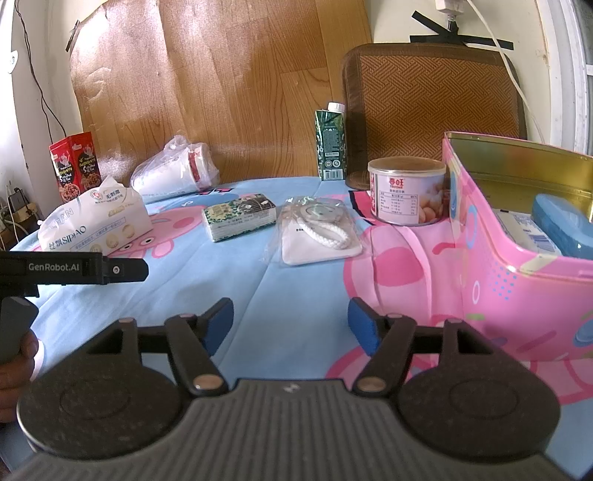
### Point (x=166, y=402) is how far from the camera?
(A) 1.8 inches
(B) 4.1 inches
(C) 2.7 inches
(A) 1.8 inches

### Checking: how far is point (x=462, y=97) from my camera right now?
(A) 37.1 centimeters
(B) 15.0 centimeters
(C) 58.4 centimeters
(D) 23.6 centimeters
(A) 37.1 centimeters

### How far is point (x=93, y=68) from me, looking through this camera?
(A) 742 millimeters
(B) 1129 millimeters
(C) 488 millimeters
(C) 488 millimeters

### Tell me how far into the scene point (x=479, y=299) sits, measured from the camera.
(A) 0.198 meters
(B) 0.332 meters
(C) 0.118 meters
(C) 0.118 meters

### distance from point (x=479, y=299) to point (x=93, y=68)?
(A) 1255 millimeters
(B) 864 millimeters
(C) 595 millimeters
(B) 864 millimeters

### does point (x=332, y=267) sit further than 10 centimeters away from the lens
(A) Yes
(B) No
(A) Yes

